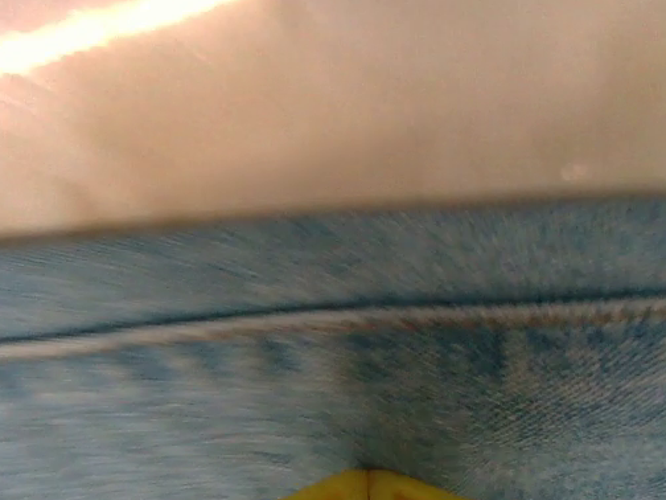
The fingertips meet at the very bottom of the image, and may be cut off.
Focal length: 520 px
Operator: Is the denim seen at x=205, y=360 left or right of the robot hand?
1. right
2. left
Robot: 2. left
